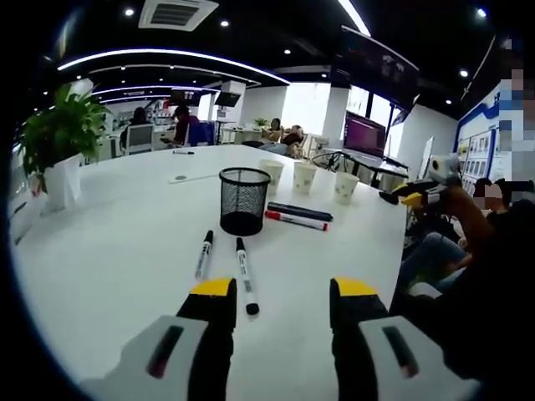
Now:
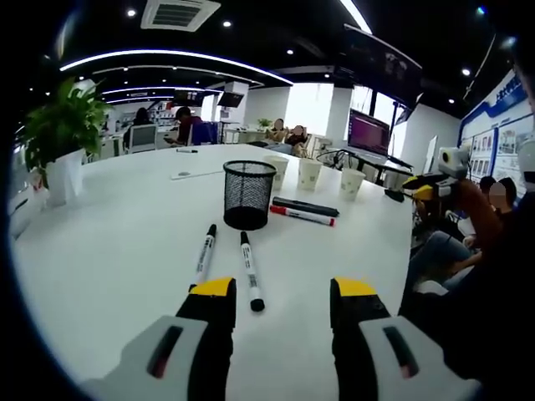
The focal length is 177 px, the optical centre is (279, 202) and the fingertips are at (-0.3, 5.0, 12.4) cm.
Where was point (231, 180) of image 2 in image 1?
[227, 188]
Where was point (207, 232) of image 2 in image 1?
[204, 239]
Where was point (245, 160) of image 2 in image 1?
[240, 167]
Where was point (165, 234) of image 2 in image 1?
[163, 240]
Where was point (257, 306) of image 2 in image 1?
[252, 310]
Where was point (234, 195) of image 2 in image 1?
[230, 203]
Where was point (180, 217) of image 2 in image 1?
[178, 223]
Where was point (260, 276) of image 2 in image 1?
[255, 281]
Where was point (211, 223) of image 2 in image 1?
[208, 229]
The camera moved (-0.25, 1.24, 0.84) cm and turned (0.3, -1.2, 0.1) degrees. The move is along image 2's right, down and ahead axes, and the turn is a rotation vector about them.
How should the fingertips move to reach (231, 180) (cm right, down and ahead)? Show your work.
Match in image 1: (227, 188)
Lens distortion: small
Without the rotation = (227, 188) rotated by (-0.3, 1.2, -0.1) degrees = (231, 189)
Parallax in y = 189 − 180 = 9 px, too small to triangulate
Depth by eye ≈ 25.7 cm
Right of the camera ≈ -7.1 cm
Down from the camera ≈ -3.4 cm
From the fingertips = (right, down, depth) − fingertips = (-7.1, -3.4, 25.7) − (-0.3, 5.0, 12.4) = (-6.8, -8.4, 13.3) cm
Between the fingers? no
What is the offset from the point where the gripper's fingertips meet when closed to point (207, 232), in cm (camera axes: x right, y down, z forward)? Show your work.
Match in image 1: (204, 239)
Lens distortion: small
Without the rotation = (204, 239) rotated by (-0.3, 1.2, -0.1) degrees = (208, 240)
Parallax in y = 240 − 232 = 8 px, too small to triangulate
Depth by eye ≈ 24.5 cm
Right of the camera ≈ -10.7 cm
Down from the camera ≈ 4.4 cm
From the fingertips = (right, down, depth) − fingertips = (-10.7, 4.4, 24.5) − (-0.3, 5.0, 12.4) = (-10.4, -0.6, 12.1) cm
Between the fingers? no
